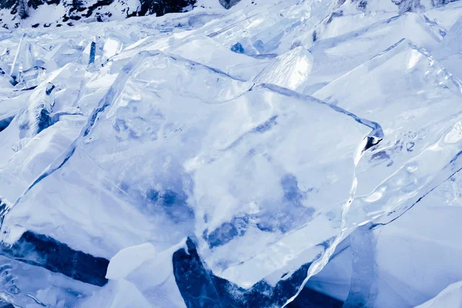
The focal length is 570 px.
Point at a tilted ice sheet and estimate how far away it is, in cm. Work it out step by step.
Position in the image: (365, 47)
Edges: (300, 85), (426, 22)
Apparent size = √((426 - 300)² + (85 - 22)²) = 141 px
Actual size ≈ 87.2 cm
Depth = focal length × actual size / apparent size = 570 × 87.2 / 141 = 352.5 cm
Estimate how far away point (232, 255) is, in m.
2.310
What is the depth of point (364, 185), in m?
2.420
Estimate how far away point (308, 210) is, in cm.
229.0
